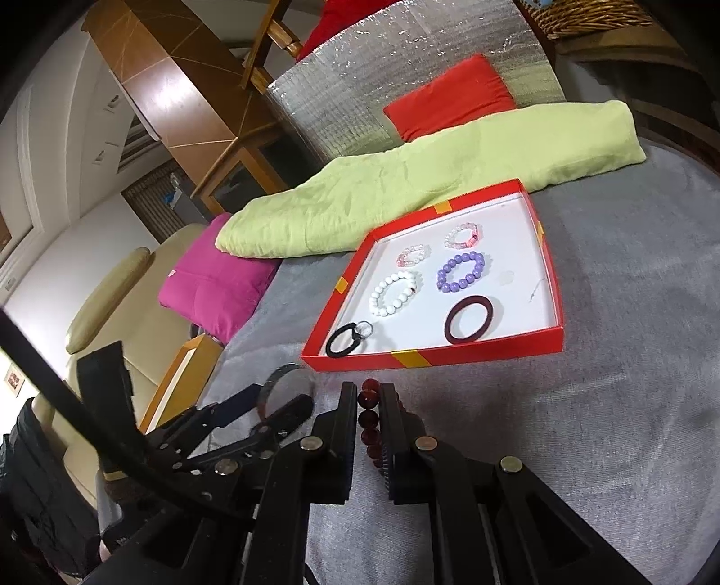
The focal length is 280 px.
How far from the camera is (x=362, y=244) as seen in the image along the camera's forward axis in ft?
1.44

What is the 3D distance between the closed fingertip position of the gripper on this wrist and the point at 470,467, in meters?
0.07

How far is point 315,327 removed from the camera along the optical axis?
1.097 feet

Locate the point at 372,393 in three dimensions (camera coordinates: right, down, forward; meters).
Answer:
(0.004, 0.035, 0.123)

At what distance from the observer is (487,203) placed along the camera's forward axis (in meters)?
0.34

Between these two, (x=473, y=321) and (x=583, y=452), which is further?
(x=473, y=321)

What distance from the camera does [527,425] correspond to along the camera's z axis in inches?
5.86

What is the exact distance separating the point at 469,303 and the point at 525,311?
0.183ft

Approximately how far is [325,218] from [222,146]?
75.5 cm

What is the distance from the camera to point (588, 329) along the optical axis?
161 millimetres

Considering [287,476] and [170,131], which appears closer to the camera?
[287,476]

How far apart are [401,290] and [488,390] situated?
17.2 centimetres

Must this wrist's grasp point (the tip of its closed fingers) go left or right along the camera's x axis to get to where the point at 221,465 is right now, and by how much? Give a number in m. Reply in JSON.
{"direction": "left", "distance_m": 0.044}

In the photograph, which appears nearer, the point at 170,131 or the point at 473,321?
the point at 473,321

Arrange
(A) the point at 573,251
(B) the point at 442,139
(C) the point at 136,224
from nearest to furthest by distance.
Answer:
(A) the point at 573,251
(B) the point at 442,139
(C) the point at 136,224

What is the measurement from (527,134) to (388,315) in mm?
358

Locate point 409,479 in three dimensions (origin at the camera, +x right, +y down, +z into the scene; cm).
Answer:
(1.3, 4.7, 7.0)

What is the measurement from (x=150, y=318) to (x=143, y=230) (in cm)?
410.7

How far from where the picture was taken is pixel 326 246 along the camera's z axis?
1.648 ft

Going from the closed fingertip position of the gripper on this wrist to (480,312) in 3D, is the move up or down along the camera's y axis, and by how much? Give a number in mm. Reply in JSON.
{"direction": "up", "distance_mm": 41}

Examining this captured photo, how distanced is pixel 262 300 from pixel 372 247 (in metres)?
0.30

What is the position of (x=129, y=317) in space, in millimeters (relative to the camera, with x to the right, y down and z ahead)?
(-769, 2, 662)

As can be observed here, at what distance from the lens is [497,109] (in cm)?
55.3

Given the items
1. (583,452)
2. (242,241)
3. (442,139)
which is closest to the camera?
(583,452)

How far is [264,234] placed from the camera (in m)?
0.54

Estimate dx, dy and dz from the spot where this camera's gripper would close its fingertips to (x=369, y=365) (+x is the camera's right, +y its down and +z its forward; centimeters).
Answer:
(0.3, 1.0, 13.3)

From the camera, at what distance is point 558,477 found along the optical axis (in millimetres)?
113
